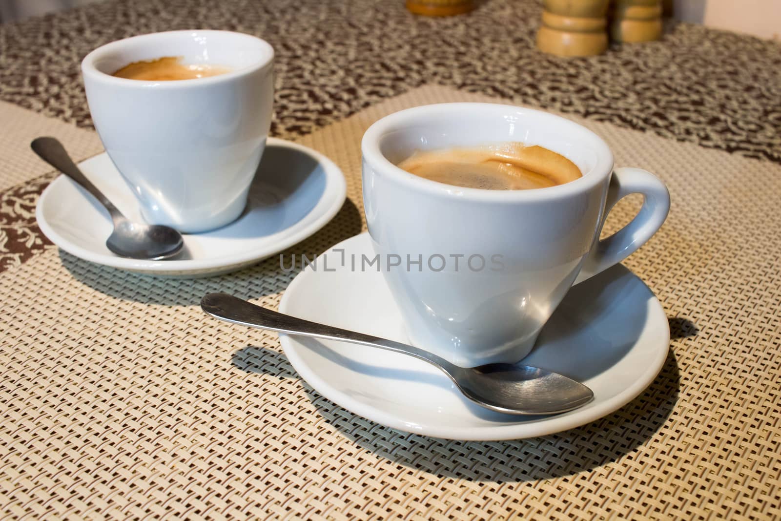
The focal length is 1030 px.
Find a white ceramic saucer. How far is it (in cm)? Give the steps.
Location: (426, 399)
Edges: (283, 346), (664, 359)
Span in the image = √((664 - 283)² + (359 - 346)²) = 381 px
Physical span ≈ 12.1 cm
Depth = focal length × physical span / span in the image = 1030 × 12.1 / 381 = 32.7 cm
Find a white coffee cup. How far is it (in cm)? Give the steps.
Location: (493, 227)
Edges: (373, 243), (668, 204)
Span in the image = √((668 - 373)² + (243 - 204)²) = 298 px
Physical span ≈ 9.1 cm
Depth = focal length × physical span / span in the image = 1030 × 9.1 / 298 = 31.5 cm
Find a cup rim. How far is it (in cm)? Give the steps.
Location: (482, 194)
Edges: (361, 142), (611, 168)
Span in the image = √((611 - 361)² + (168 - 142)²) = 251 px
Physical span ≈ 7.5 cm
Depth = focal length × physical span / span in the image = 1030 × 7.5 / 251 = 30.8 cm
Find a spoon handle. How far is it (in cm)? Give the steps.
Location: (304, 328)
Edges: (201, 302), (454, 365)
Span in the image = √((454 - 201)² + (365 - 302)²) = 261 px
Physical span ≈ 8.2 cm
Depth = focal length × physical span / span in the image = 1030 × 8.2 / 261 = 32.4 cm
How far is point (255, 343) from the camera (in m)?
0.35
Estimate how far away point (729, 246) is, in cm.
40.7
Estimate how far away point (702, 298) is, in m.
0.37
